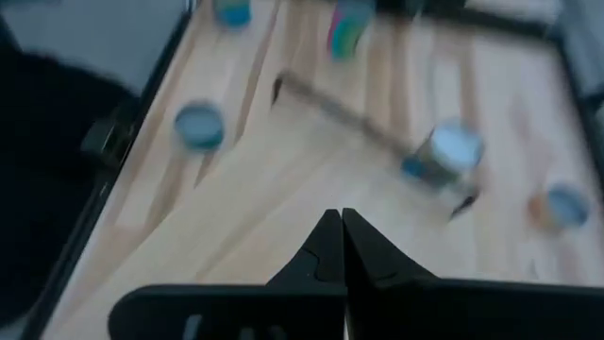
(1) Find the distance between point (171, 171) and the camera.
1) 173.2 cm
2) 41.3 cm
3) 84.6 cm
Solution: 2
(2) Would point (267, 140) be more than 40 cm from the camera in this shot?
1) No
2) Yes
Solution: 1
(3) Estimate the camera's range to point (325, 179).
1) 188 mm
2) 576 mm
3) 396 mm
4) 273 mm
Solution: 4
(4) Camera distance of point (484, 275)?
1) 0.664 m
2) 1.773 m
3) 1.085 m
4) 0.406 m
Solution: 4
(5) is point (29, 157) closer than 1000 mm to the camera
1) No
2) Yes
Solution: 2
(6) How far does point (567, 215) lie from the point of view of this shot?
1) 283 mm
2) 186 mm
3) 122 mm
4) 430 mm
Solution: 4
